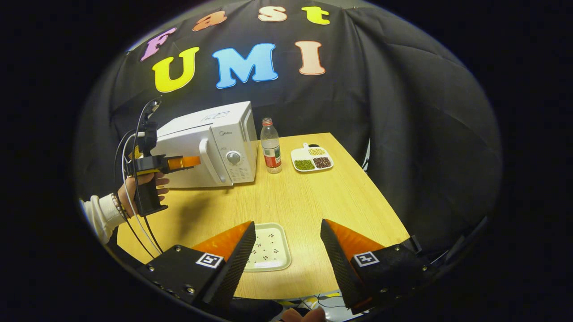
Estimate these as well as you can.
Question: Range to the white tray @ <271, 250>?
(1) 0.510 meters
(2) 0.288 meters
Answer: 2

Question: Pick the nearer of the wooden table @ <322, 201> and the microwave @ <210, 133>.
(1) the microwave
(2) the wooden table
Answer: 1

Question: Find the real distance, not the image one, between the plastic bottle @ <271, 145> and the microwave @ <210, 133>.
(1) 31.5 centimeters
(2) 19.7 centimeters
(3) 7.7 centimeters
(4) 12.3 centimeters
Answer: 2

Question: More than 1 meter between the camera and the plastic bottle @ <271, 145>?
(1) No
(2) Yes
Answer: 1

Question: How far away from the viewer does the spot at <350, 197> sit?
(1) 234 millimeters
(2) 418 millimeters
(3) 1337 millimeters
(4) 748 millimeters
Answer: 2

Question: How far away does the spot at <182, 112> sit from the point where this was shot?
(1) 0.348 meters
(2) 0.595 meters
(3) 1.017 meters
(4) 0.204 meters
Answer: 2

